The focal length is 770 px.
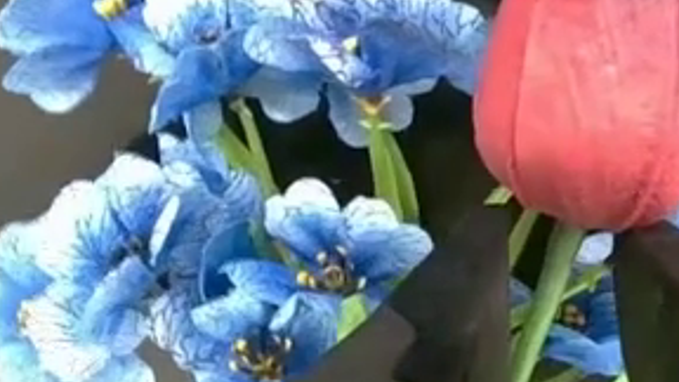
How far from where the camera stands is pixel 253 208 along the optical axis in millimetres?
135

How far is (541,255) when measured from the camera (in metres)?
0.115

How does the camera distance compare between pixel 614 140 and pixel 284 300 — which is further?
pixel 284 300

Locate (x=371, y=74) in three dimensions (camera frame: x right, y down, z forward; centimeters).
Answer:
(0.5, -1.8, 11.9)

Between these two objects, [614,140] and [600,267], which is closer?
[614,140]

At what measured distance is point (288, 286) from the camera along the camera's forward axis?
0.131 m

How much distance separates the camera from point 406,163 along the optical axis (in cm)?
13.7

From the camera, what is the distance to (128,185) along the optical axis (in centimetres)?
13.5

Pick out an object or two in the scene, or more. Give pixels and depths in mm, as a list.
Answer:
- pink-red tulip (614, 31): 82 mm

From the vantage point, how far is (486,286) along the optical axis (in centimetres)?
7.8

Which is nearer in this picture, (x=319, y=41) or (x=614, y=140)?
(x=614, y=140)

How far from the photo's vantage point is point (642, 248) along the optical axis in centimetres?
8.6

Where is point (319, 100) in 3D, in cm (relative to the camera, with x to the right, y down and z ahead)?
(-0.3, -1.6, 13.4)

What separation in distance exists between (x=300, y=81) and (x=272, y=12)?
0.013m

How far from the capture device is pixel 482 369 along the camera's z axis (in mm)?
67

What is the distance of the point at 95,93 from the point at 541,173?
10.7 centimetres

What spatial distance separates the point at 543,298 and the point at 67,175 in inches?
4.67

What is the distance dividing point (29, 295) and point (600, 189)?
98 millimetres
